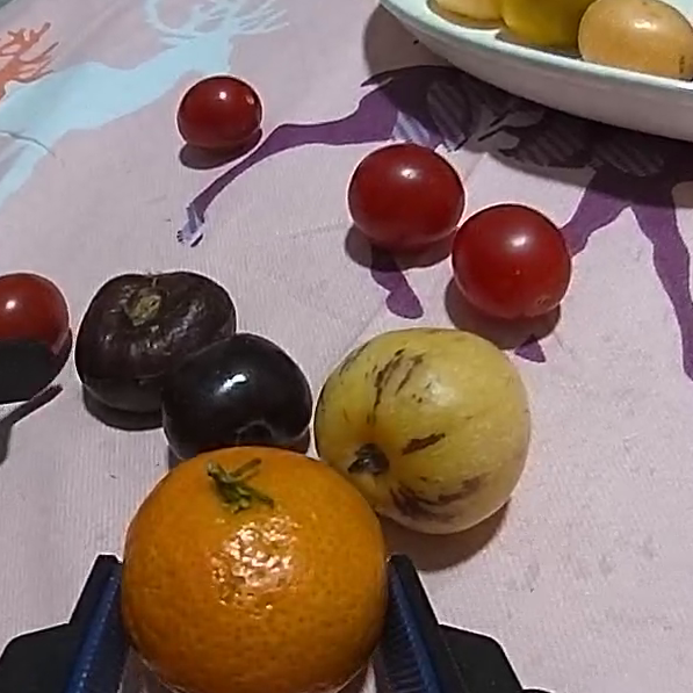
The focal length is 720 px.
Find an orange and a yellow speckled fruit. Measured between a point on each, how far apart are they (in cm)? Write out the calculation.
Orange: pixel (255, 582), depth ≈ 9.8 cm
Yellow speckled fruit: pixel (421, 431), depth ≈ 11.8 cm
Difference across the image ≈ 3.4 cm
Depth difference = 11.8 - 9.8 = 2.0 cm
Straight-line distance = √(difference across the image² + depth difference²) = √(3.4² + 2.0²) = 3.9 cm
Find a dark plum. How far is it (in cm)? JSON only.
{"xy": [238, 394], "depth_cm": 14.9}
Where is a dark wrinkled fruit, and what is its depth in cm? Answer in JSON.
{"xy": [154, 338], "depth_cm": 17.1}
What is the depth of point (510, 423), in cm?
12.0
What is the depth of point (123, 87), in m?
0.308
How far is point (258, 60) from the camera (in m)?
0.296
